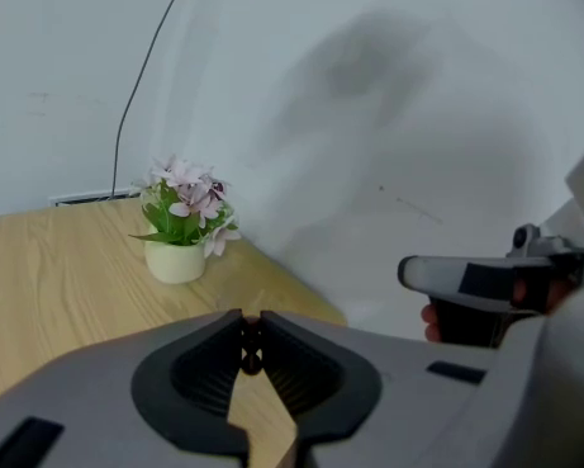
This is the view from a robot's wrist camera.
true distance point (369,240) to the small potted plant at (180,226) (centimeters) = 35.7
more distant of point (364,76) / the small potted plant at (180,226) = point (364,76)
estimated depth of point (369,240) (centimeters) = 39.6
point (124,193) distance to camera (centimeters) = 50.3
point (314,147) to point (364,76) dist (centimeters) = 18.0
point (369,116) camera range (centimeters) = 33.0
